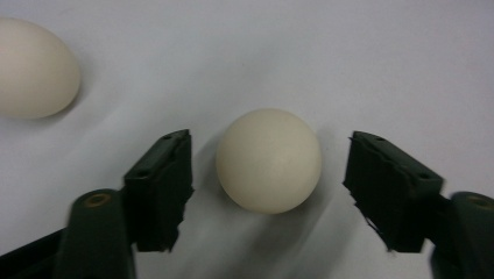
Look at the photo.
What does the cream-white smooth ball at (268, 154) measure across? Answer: Best guess: 3.8 cm.
